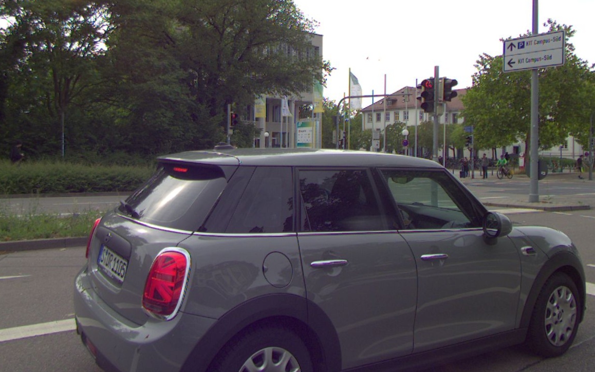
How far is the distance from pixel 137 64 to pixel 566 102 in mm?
35315

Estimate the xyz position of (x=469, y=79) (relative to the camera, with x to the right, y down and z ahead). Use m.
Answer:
(15.78, -9.52, 48.54)

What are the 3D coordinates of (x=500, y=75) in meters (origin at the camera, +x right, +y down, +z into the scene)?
(17.74, -9.45, 46.64)

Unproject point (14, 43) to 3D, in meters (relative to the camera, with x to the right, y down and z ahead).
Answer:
(-13.81, -6.64, 22.82)

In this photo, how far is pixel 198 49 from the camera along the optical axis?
3215 centimetres

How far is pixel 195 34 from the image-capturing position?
30668 mm

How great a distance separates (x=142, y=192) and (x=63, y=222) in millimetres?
5059

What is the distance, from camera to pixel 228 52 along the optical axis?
3935 cm

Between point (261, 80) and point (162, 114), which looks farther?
point (261, 80)

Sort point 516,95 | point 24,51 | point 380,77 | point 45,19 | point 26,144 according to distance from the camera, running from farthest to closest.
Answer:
point 380,77
point 516,95
point 24,51
point 26,144
point 45,19

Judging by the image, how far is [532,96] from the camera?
141 ft

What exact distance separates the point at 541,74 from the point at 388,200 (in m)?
46.1

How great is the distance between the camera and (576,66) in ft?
136

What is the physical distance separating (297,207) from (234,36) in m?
35.6

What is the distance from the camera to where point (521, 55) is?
51.2ft

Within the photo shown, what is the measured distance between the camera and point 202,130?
28839 mm

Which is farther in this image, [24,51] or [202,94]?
[202,94]

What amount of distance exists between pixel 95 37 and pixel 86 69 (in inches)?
246

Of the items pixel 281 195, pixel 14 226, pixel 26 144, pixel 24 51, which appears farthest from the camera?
pixel 24 51

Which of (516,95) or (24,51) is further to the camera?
(516,95)

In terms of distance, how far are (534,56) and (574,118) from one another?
44447 mm

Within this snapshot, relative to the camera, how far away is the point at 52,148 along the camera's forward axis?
2283 centimetres

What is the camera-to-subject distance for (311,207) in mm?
3814
